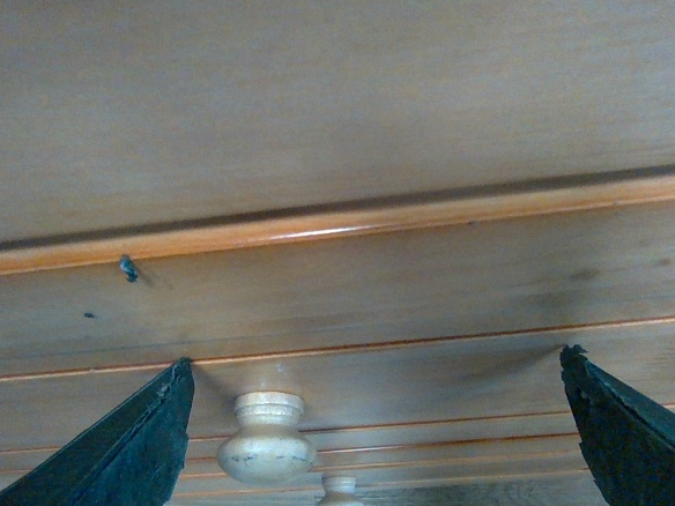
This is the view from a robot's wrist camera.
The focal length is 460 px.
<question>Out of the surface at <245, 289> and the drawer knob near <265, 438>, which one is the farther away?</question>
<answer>That would be the drawer knob near <265, 438>.</answer>
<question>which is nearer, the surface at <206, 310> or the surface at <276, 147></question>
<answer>The surface at <276, 147> is the nearer one.</answer>
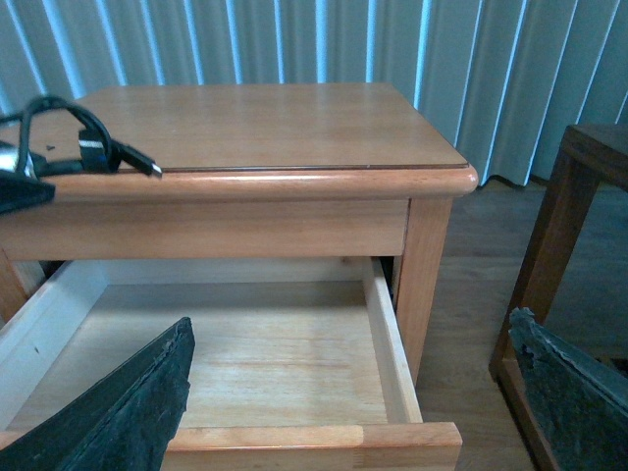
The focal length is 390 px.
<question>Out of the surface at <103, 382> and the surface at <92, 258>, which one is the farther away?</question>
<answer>That would be the surface at <92, 258>.</answer>
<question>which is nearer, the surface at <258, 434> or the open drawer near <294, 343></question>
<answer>The surface at <258, 434> is the nearer one.</answer>
